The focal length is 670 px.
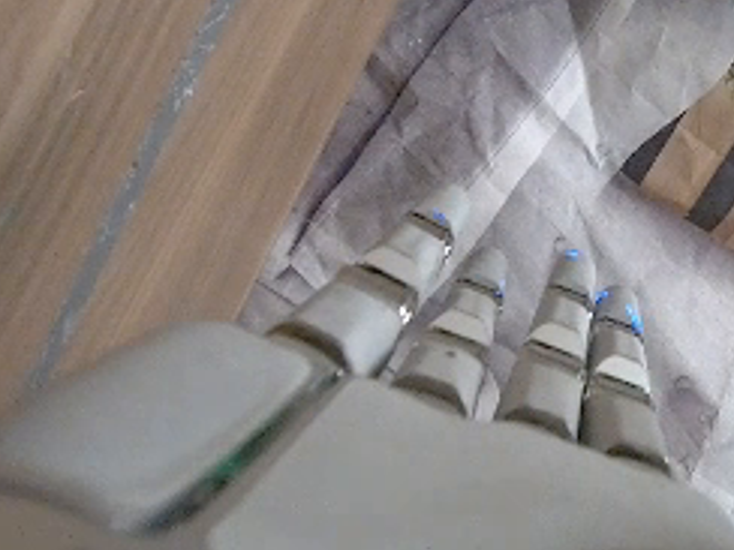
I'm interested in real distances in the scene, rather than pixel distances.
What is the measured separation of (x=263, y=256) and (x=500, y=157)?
196 millimetres

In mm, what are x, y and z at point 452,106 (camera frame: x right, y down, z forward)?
(70, -127, 551)

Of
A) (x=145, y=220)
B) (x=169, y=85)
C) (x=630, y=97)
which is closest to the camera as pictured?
(x=169, y=85)

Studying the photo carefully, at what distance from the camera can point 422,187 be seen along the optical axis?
1.832 ft

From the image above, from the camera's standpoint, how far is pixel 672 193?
54.2 centimetres

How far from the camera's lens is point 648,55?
1.710ft

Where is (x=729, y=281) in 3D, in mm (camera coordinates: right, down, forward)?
(319, 6, 541)

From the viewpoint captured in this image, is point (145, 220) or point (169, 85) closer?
point (169, 85)

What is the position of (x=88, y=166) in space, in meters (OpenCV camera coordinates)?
(-0.094, -0.037, 0.292)

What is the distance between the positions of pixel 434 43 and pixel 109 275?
1.024ft

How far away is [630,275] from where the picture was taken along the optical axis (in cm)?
54.5

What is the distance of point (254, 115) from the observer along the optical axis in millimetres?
409

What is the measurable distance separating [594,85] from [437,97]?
13.4 centimetres

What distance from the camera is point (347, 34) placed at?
0.477 meters

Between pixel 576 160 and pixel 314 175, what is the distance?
0.699ft

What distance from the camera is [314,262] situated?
58.2 cm

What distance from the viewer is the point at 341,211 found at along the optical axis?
1.883 feet

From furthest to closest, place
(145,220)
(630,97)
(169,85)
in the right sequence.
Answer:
(630,97) > (145,220) > (169,85)

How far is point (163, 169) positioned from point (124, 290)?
6.4 cm

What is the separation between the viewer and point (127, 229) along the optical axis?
34.6cm

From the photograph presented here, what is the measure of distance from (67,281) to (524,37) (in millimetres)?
377

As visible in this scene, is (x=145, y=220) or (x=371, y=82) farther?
(x=371, y=82)
